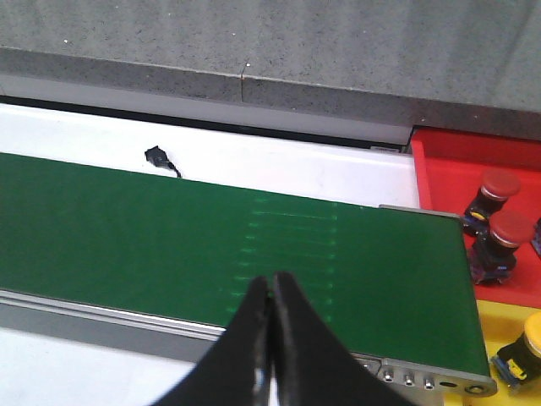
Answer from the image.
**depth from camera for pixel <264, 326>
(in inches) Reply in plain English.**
The z-distance from the camera to pixel <264, 326> is 3.4 in.

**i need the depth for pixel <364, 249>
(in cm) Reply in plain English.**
The range from the camera to pixel <364, 249> is 36.3 cm.

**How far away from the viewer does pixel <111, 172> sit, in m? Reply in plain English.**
Pixel <111, 172> is at a depth of 0.419 m.

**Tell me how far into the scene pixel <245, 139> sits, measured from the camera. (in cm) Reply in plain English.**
In camera coordinates, pixel <245, 139> has a depth of 57.9 cm.

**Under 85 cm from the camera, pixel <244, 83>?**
Yes.

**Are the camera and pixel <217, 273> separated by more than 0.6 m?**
No.

